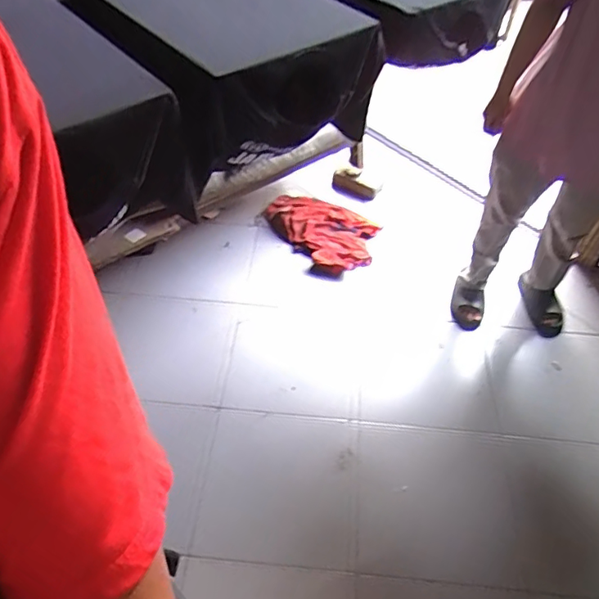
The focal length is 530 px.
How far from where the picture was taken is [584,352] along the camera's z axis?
1.641 meters

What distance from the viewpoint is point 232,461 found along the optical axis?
142.3 cm

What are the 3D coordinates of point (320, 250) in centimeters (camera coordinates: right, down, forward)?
(7.3, -17.0, 185.8)

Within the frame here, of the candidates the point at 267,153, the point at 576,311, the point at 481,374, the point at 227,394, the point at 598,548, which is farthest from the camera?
the point at 576,311

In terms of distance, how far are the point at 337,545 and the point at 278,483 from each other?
21.5 cm

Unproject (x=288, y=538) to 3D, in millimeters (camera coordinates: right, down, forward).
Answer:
(-27, 592, 1315)

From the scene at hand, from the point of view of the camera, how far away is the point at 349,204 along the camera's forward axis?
222.9 cm

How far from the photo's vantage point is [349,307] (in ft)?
6.219

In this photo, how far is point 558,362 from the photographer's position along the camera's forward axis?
1.649m

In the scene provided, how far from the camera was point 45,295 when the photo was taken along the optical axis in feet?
0.680

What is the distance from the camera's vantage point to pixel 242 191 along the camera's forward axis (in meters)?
1.774

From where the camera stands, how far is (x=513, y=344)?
5.716 feet

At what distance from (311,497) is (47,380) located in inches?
50.24

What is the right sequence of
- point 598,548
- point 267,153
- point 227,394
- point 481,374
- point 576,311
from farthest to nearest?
point 576,311, point 481,374, point 227,394, point 598,548, point 267,153

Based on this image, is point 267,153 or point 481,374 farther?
point 481,374

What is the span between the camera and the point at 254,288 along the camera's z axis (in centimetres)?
197.9

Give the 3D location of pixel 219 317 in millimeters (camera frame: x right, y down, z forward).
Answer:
(-260, 60, 1737)

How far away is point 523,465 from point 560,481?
9.6cm

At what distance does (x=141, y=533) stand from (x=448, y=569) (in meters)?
1.188

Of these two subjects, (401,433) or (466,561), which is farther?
(401,433)

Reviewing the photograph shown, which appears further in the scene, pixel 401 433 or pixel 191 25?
pixel 401 433

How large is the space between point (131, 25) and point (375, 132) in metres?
1.432

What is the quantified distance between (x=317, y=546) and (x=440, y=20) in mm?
1220
